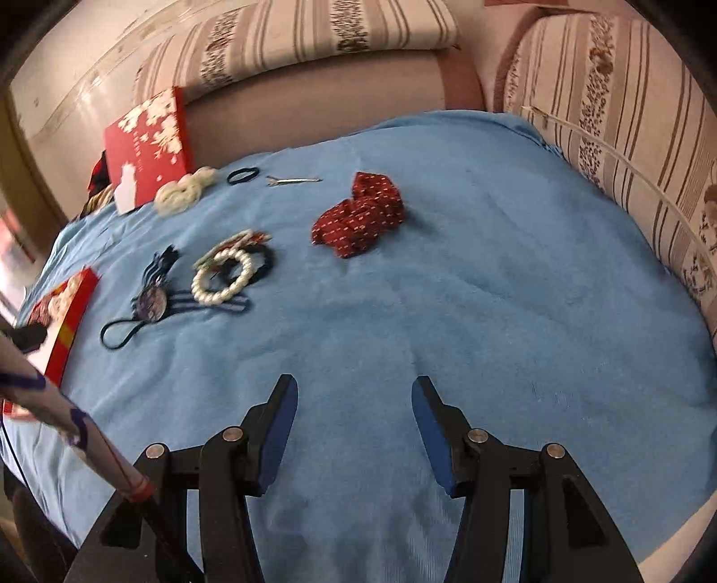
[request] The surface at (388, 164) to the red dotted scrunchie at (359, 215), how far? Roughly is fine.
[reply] 17 centimeters
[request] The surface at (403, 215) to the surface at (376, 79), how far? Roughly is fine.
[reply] 41 centimeters
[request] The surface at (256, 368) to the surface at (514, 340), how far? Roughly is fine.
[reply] 18 centimeters
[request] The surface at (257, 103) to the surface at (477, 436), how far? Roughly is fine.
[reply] 62 centimeters
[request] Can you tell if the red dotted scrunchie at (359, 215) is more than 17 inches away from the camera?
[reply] no
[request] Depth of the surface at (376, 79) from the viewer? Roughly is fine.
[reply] 40 centimeters
